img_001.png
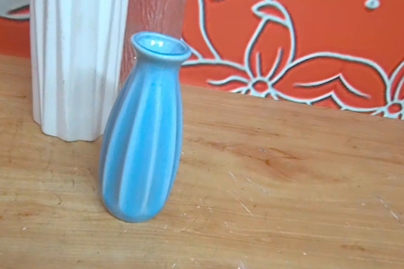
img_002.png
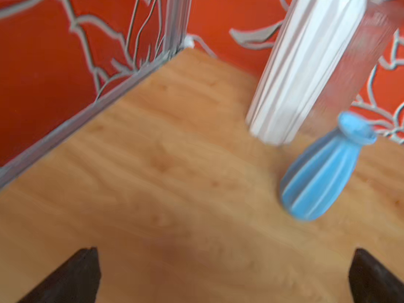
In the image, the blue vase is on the right.
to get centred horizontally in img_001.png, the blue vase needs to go right.
